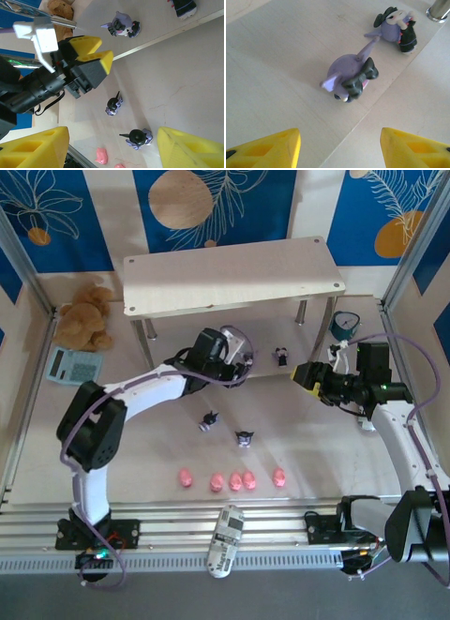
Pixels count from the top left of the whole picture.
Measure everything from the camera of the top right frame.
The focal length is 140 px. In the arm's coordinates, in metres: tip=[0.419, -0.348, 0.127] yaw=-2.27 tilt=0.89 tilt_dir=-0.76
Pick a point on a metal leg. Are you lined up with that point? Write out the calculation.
Metal leg: at (439, 8)
Where the gripper would land if it went straight down: (336, 138)
Error right in the image: about 0.140 m
Error up in the image: about 0.165 m
Image right, in the arm's axes = (cos(yaw), sin(yaw)) = (cos(-2.27), sin(-2.27)) = (-0.644, -0.765)
Image up, in the arm's axes = (-sin(yaw), cos(yaw)) = (0.765, -0.644)
Move = error right * image right + error up * image up = 0.140 * (-0.644, -0.765) + 0.165 * (0.765, -0.644) = (0.036, -0.213) m
New position = tip + move = (0.419, -0.348) + (0.036, -0.213) = (0.455, -0.561) m
Distance to move = sqrt(0.036^2 + (-0.213)^2) = 0.216 m
Lined up (within 0.02 m)? 0.216 >= 0.02, so no
